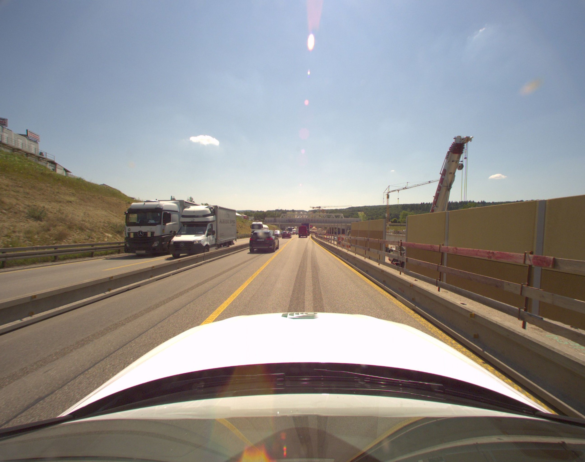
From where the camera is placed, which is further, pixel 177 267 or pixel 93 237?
pixel 93 237

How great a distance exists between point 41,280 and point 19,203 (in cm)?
1592

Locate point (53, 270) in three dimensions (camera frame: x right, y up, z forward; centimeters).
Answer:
(-1045, -173, 940)

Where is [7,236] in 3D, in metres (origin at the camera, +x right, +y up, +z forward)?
(-17.55, -0.43, 13.27)

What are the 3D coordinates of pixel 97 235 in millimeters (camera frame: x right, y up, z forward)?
(-17406, -497, 19095)

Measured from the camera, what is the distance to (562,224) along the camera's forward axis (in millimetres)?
7293

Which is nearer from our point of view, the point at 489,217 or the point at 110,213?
the point at 489,217

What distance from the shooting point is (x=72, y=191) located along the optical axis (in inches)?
928

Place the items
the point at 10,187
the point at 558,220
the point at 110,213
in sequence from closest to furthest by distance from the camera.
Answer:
the point at 558,220 → the point at 10,187 → the point at 110,213

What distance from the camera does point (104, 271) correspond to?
9008mm

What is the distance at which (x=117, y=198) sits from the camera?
30.0 m

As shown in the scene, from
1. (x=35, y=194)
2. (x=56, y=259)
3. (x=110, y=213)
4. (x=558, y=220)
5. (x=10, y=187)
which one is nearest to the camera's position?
(x=558, y=220)

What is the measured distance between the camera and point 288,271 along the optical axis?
324 inches

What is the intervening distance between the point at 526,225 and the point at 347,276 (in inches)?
297

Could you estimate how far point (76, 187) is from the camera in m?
25.0

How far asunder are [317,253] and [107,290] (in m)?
11.2

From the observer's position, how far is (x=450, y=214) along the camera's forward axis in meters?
12.8

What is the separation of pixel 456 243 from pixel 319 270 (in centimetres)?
896

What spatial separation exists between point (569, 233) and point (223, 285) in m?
11.1

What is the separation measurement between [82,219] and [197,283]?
844 inches

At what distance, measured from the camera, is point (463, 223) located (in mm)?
11773

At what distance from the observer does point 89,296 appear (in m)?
4.82
